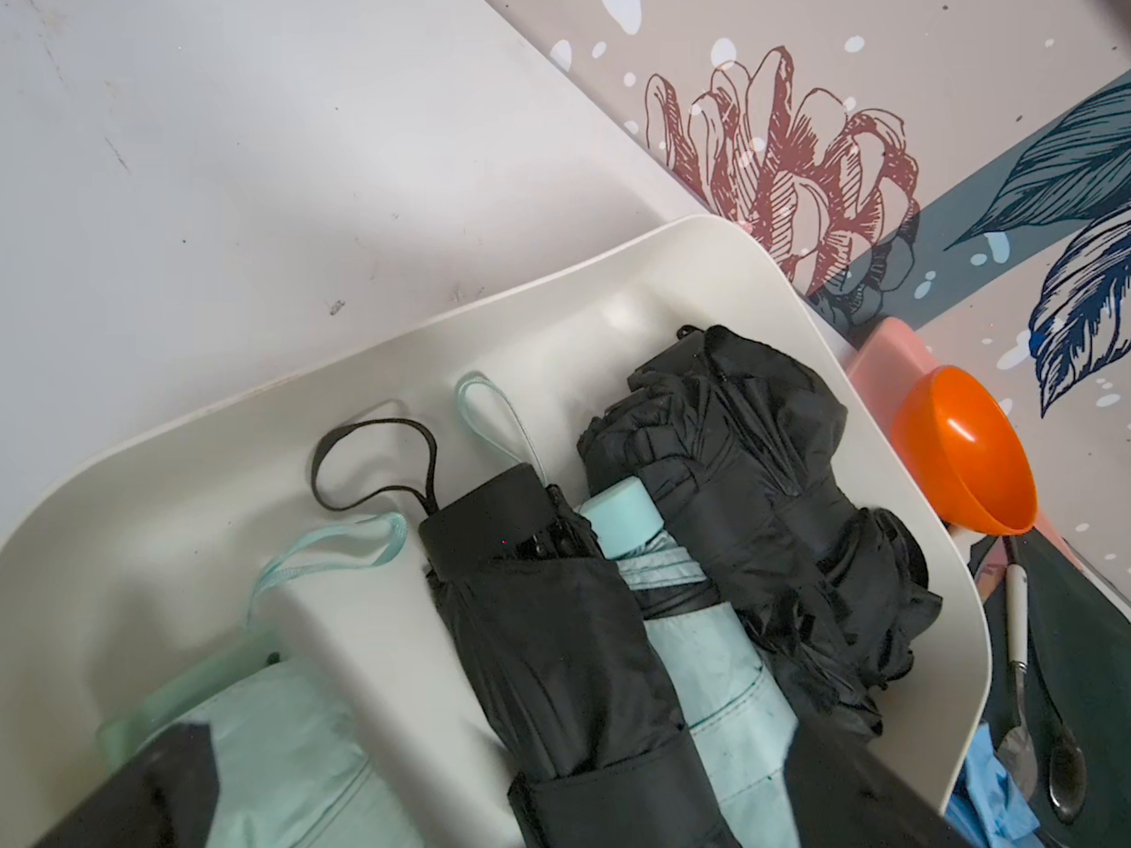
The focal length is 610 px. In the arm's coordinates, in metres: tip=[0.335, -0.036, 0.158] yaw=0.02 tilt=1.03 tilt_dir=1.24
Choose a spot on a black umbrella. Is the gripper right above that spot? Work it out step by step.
Black umbrella: at (728, 424)
Going straight down, the gripper lands at: (328, 738)
Offset right in the image ≈ 0.165 m
Offset up in the image ≈ 0.120 m
Image right, in the arm's axes = (cos(yaw), sin(yaw)) = (cos(0.02), sin(0.02)) = (1.000, 0.020)
Image up, in the arm's axes = (-sin(yaw), cos(yaw)) = (-0.020, 1.000)
Move = offset right × image right + offset up × image up = 0.165 × (1.000, 0.020) + 0.120 × (-0.020, 1.000) = (0.163, 0.123) m
Goal = tip + move = (0.335, -0.036) + (0.163, 0.123) = (0.498, 0.087) m
Length of the move = √(0.163² + 0.123²) = 0.204 m
Lined up (within 0.02 m)? 0.204 ≥ 0.02, so no
